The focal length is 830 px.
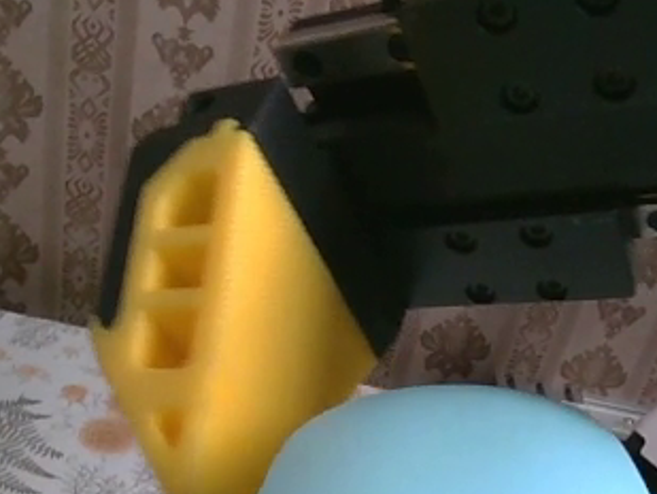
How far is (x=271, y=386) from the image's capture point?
136mm

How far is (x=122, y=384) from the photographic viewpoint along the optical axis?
13.0 cm

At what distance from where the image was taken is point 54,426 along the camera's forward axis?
60.8 centimetres

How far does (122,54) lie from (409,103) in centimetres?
58.3

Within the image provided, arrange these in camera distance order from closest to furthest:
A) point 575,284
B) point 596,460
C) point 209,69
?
point 596,460, point 575,284, point 209,69

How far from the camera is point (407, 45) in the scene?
155 millimetres

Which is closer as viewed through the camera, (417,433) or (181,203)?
(417,433)

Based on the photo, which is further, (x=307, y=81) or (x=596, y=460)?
(x=307, y=81)

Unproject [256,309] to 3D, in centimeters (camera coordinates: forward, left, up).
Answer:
(13.4, 1.1, -1.0)

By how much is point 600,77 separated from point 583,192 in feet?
0.082

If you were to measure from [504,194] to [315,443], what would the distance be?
8.7 centimetres

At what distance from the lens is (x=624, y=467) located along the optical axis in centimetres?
7.7

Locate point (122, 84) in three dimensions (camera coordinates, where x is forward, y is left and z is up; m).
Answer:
(0.714, 0.163, 0.128)

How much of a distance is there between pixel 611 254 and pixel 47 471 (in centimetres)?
49.9

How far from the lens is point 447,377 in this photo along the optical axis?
0.797 meters

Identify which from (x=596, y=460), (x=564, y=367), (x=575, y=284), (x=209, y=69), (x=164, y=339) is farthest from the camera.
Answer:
(x=564, y=367)

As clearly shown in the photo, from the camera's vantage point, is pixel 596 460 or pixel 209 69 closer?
pixel 596 460

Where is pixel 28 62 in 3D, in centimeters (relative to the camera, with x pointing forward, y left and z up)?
(71.5, 23.6, 14.3)

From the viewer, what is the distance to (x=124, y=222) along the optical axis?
0.480ft

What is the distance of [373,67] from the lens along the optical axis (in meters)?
0.161

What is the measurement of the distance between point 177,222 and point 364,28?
4.9 centimetres

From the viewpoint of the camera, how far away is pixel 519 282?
0.169m

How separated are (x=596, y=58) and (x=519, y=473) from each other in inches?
3.20
